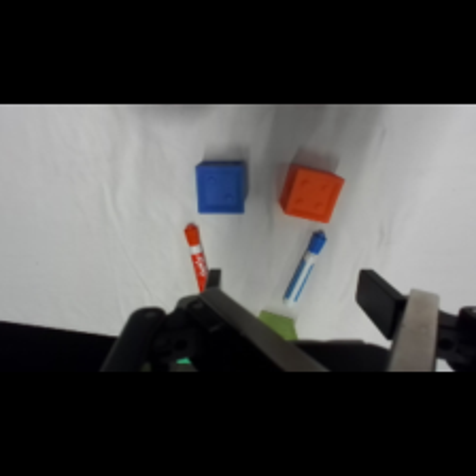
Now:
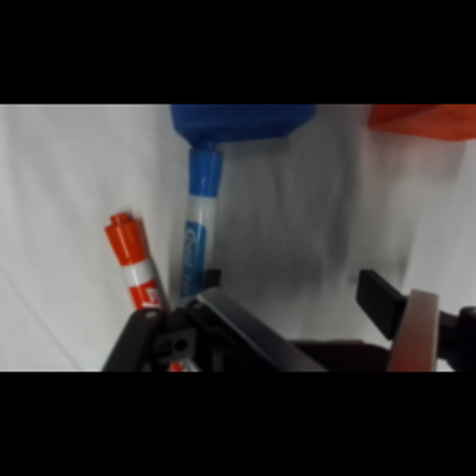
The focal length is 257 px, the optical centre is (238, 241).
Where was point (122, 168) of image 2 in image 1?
[193, 210]
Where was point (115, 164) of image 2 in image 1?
[191, 208]
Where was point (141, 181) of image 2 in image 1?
[200, 215]
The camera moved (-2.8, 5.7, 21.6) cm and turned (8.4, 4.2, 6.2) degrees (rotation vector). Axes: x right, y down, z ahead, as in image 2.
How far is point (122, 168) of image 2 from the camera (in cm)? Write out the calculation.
Same point in image 1: (193, 210)
Lens distortion: small
Without the rotation = (193, 210) rotated by (-8.4, -4.2, -6.2) degrees = (173, 254)
Parallax in y = 254 - 168 = 86 px
Pixels from centre = 254 - 241 = 13 px
Depth = (focal length * move down - pixels from centre * move ahead) / parallax = (257 * 5.7 - 13 * 21.6) / 86 = (1464.9 - 280.8) / 86 = 1184.1 / 86 = 13.8 cm
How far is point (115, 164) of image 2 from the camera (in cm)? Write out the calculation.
Same point in image 1: (191, 208)
Lens distortion: small
Without the rotation = (191, 208) rotated by (-8.4, -4.2, -6.2) degrees = (170, 252)
Parallax in y = 252 - 164 = 88 px
Pixels from centre = 252 - 241 = 11 px
Depth = (focal length * move down - pixels from centre * move ahead) / parallax = (257 * 5.7 - 11 * 21.6) / 88 = (1464.9 - 237.6) / 88 = 1227.3 / 88 = 13.9 cm
